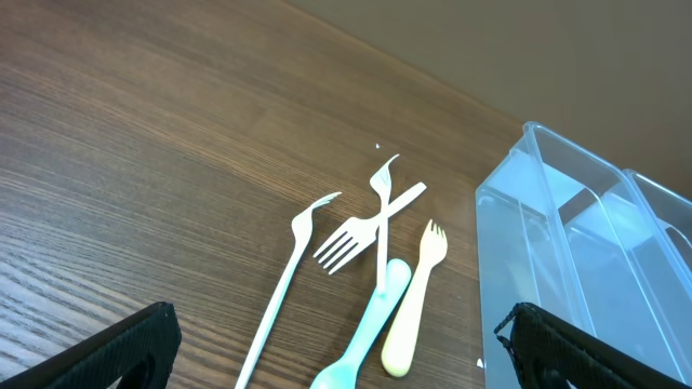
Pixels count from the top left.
Query: Report the depth value at pixel (96, 327). [centimeters] Roughly is fine. Say it as you would aloud.
Result: nineteen centimetres
Query: Camera-to-pixel (148, 317) range, in centimeters? Roughly is fine. Say it as you would aloud.
Result: eight centimetres
Query: how far away is the white forks located at (283, 282) from the camera in this shot
[centimeters] Roughly is fine. Say it as you would aloud.
Result: twenty-four centimetres
